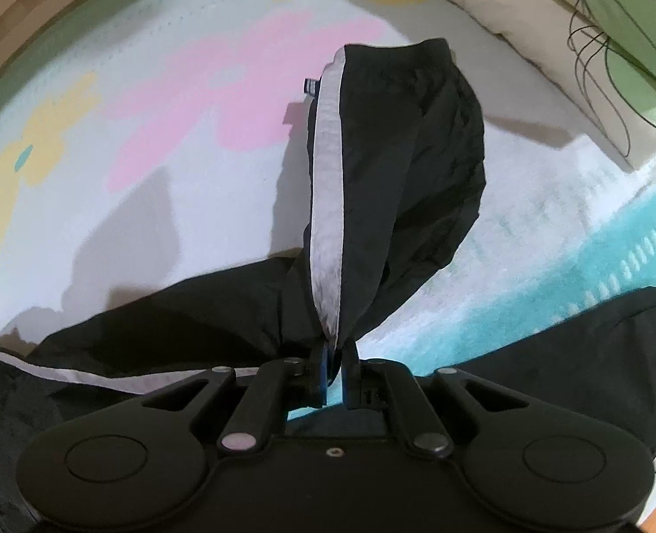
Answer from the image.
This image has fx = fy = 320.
Depth reading at the flowered blanket @ (158, 129)? Answer in a sentence. -> That's 267 mm.
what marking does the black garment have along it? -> a pale stripe
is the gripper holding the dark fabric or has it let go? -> it's holding the fabric, pinched between its fingertips.
Say the depth of the spot at (60, 248). Answer in a sentence. -> That's 239 mm.
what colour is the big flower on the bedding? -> pink
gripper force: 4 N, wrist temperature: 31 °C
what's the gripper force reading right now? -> the gripper force is 4 N.
